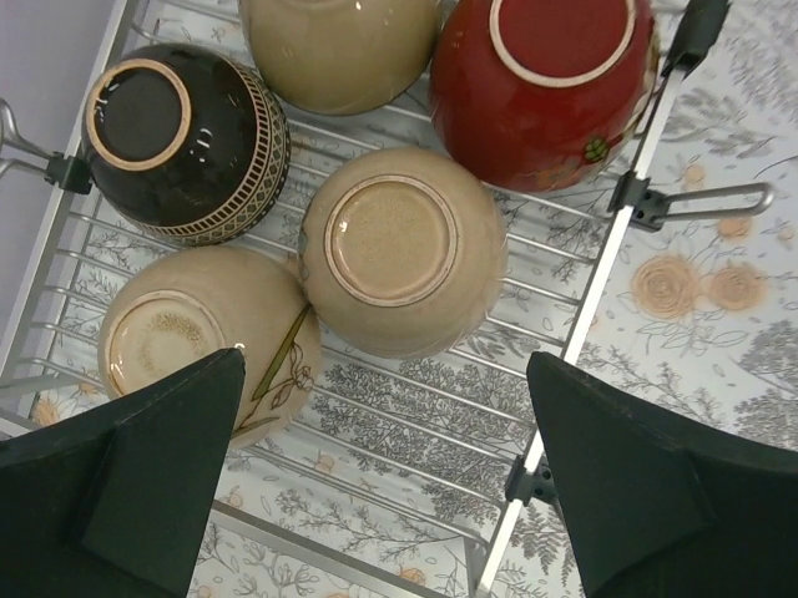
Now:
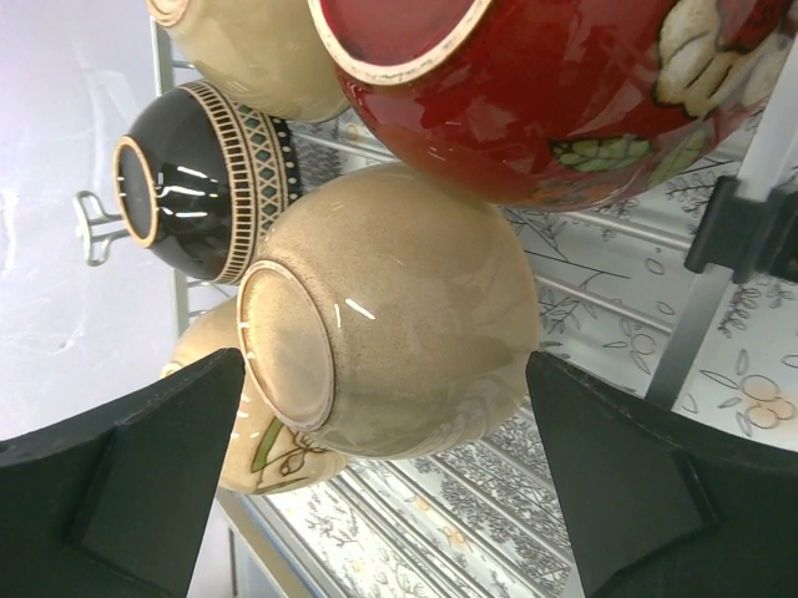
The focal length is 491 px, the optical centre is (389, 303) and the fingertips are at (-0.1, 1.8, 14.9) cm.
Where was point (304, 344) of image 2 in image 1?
[412, 239]
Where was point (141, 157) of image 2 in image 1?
[180, 87]
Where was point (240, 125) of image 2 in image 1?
[262, 94]
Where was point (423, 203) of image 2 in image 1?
[462, 171]
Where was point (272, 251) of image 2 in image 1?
[392, 171]
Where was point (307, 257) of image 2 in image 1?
[427, 177]
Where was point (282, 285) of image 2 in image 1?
[397, 196]
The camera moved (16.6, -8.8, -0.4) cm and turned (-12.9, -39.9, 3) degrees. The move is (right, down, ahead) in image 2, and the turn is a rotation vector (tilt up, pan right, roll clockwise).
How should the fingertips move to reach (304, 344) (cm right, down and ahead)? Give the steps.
Same point in image 1: (412, 239)
Lens distortion: small
Corrected for the turn = (412, 239) rotated by (12.9, 39.9, -3) degrees = (852, 55)
Shift in x = 852 - 304 = 548 px
Pixels from centre = 852 - 389 = 463 px
Depth = (focal length * move right - pixels from centre * move ahead) / shift = (491 * 16.6 - 463 * (-0.4)) / 548 = (8150.6 - (-185.2)) / 548 = 8335.8 / 548 = 15.2 cm
Right of the camera = (x - centre x) * depth / focal length = (304 - 389) * 15.2 / 491 = -2.6 cm
Down from the camera = (y - centre y) * depth / focal length = (344 - 303) * 15.2 / 491 = 1.3 cm
From the fingertips = (right, down, depth) - fingertips = (-2.6, 1.3, 15.2) - (-0.1, 1.8, 14.9) = (-2.5, -0.5, 0.3) cm
If I closed now, would that point be between the fingertips? maybe
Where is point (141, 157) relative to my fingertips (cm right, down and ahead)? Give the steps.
Same point in image 1: (180, 87)
Lens distortion: small
Corrected for the turn = (180, 87) rotated by (12.9, 39.9, -3) degrees = (520, -46)
Shift in x = 520 - 141 = 379 px
Pixels from centre = 520 - 389 = 131 px
Depth = (focal length * move right - pixels from centre * move ahead) / shift = (491 * 16.6 - 131 * (-0.4)) / 379 = (8150.6 - (-52.4)) / 379 = 8203 / 379 = 21.6 cm
Right of the camera = (x - centre x) * depth / focal length = (141 - 389) * 21.6 / 491 = -10.9 cm
Down from the camera = (y - centre y) * depth / focal length = (157 - 303) * 21.6 / 491 = -6.4 cm
From the fingertips = (right, down, depth) - fingertips = (-10.9, -6.4, 21.6) - (-0.1, 1.8, 14.9) = (-10.8, -8.2, 6.7) cm
If I closed now, would that point be between the fingertips? no
